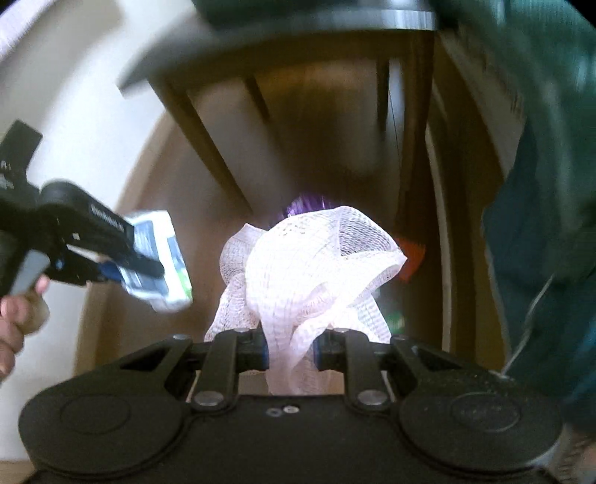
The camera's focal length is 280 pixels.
Input: Give me the range from the camera to pixel x=178, y=354. I need it in meters.
Output: Roughly 0.076 meters
Input: What is the distance between pixel x=301, y=25 and pixel x=343, y=82, measured point to point? I need it in meters.
Output: Roughly 0.715 meters
Input: Say the depth of pixel x=372, y=119. I need it in meters.
Output: Roughly 0.728 meters
